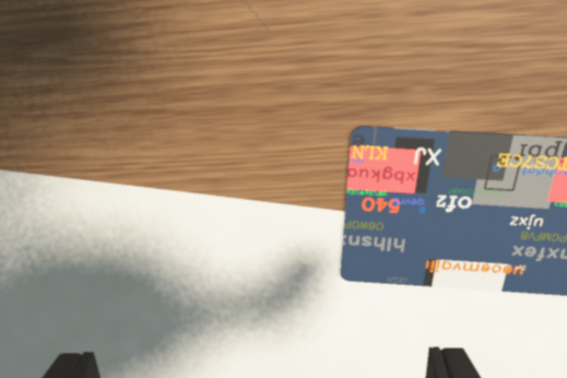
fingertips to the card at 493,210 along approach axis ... 0.063 metres
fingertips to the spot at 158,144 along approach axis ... 0.071 metres
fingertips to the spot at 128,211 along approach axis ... 0.071 metres
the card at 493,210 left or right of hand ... right
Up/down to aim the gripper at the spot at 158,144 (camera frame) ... up
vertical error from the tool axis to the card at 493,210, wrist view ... 0.001 metres up
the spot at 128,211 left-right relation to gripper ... left
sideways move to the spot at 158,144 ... 0.033 metres left
